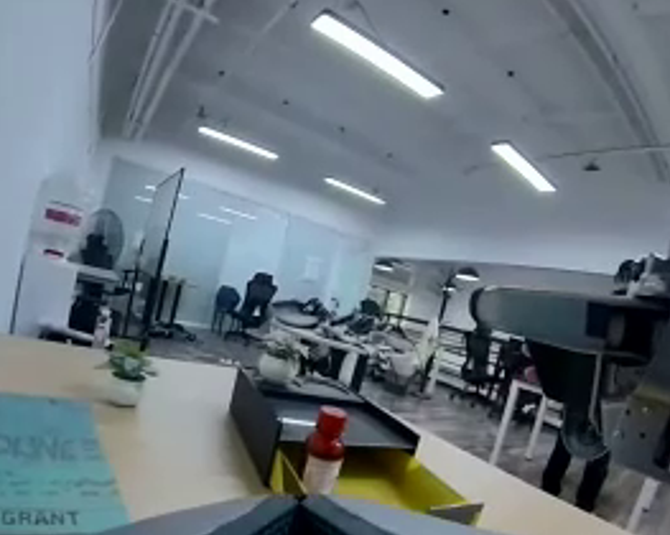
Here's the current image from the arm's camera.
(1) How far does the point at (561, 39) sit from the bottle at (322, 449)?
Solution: Somewhere around 394cm.
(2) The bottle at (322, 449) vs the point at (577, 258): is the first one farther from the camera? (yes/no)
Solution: No
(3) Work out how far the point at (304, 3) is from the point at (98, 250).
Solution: ~366cm
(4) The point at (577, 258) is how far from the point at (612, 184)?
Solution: Estimated: 115cm.
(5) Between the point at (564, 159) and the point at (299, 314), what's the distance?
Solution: Straight line: 439cm.
